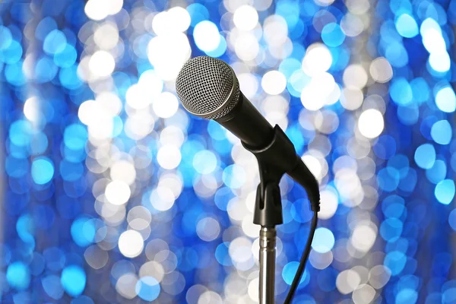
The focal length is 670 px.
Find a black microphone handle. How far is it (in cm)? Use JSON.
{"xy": [262, 139], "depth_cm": 55.3}
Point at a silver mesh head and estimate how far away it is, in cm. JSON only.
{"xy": [207, 87], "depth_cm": 50.7}
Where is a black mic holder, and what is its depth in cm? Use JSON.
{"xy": [272, 177], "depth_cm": 57.0}
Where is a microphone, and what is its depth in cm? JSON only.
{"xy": [239, 115], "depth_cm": 52.9}
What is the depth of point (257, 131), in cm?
54.6
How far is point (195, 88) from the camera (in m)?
0.509
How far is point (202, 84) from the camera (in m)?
0.508
